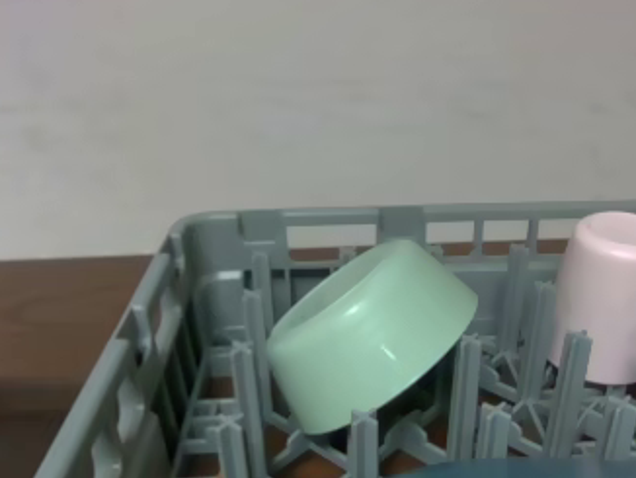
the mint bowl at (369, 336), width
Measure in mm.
Close to 100 mm.

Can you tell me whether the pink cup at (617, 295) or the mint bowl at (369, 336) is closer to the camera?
The mint bowl sits closer.

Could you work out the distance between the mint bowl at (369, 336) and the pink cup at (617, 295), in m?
0.144 m or so.

